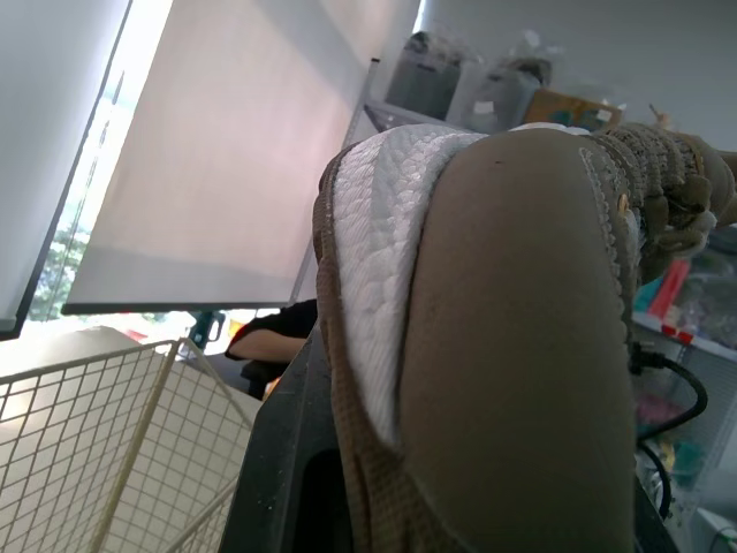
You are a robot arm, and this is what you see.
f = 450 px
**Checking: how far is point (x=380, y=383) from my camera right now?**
7.4 centimetres

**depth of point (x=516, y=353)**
7.0 centimetres

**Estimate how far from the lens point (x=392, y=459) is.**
6.8 centimetres

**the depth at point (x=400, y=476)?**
6.6 centimetres

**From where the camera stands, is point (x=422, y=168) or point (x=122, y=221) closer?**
point (x=422, y=168)

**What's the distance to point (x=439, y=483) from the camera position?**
6.4 centimetres

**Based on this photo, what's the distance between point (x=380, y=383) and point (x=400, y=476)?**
1.4 centimetres

